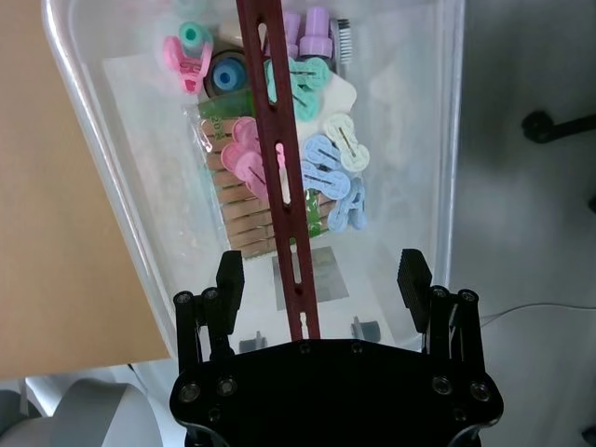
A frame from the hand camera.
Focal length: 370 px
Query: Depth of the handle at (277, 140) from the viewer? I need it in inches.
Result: Roughly 6.9 inches.
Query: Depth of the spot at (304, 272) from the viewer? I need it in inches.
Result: Roughly 8.1 inches.
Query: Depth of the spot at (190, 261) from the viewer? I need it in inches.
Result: Roughly 15.3 inches.
